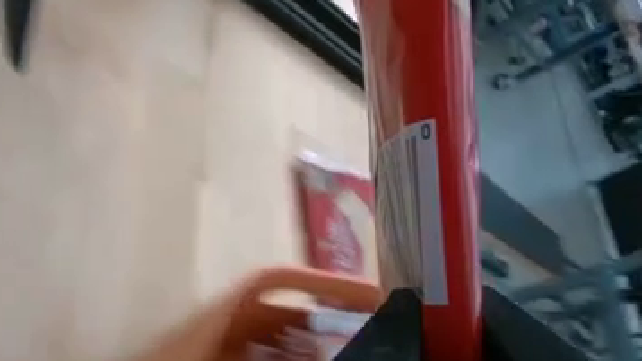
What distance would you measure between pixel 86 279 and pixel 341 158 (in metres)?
0.30

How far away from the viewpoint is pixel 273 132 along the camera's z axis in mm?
514

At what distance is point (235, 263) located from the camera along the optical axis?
42.3 centimetres

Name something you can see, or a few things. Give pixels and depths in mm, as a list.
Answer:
- flat red popcorn bag (416, 137): 93 mm

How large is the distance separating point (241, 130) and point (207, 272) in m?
0.13

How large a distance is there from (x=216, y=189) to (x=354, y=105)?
9.90 inches

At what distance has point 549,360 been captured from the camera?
71 mm

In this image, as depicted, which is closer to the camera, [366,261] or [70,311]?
[70,311]

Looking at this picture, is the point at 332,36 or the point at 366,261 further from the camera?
the point at 332,36

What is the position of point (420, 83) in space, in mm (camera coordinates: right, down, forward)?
(16, -15, 94)

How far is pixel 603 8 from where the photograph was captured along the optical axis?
139.06 inches

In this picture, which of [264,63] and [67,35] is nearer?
[67,35]

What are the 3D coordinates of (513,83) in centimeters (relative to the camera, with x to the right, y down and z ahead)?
(140.3, -70.3, 415.9)

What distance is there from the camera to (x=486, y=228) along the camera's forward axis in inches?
115.10

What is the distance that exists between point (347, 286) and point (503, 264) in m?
2.78

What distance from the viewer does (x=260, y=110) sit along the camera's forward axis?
1.679ft

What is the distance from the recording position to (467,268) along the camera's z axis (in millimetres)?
87

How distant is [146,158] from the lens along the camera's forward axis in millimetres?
399
